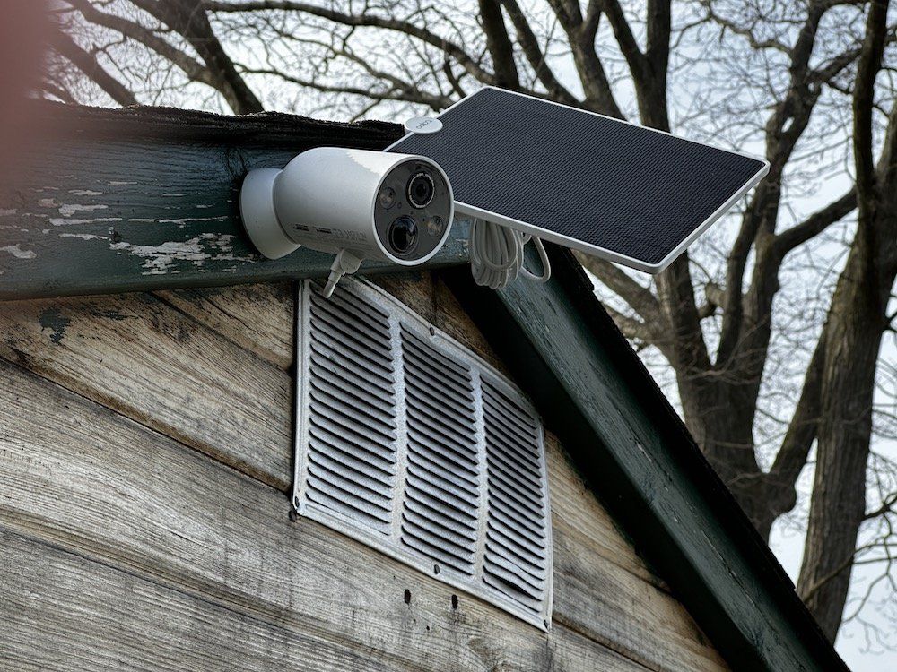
(1) How much distance separates the camera from the coiled cable? In millimeters, please. Leave out the unit.
Solution: 1002
(2) Which is the more distant of the metal louvered vent and the white solar panel frame @ (583, 245)?
Solution: metal louvered vent
(3) How far off is the solar panel from whoever took this picture? In millimeters, please. Leave out the unit.
Solution: 979
(4) Grasp planning: width of the coiled cable? In millimeters, please. Leave out the unit.
Solution: 53
